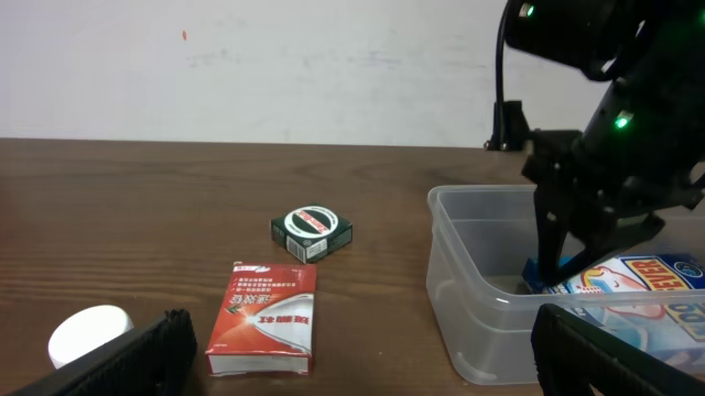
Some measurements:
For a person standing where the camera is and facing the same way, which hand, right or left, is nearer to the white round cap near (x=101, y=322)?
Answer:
left
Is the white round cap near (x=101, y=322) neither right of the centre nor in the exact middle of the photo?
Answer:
yes
